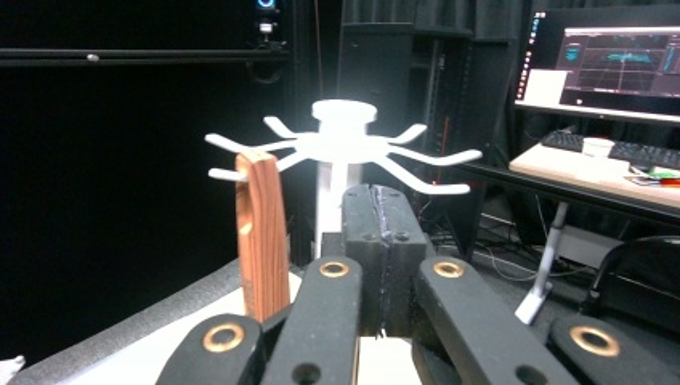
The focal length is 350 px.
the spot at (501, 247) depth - 2.00 meters
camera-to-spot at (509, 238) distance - 2.09 meters
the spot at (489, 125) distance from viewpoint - 1.48 meters
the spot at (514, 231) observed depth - 2.11 meters
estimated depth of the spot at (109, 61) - 0.95 meters
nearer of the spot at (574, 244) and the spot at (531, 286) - The spot at (574, 244)
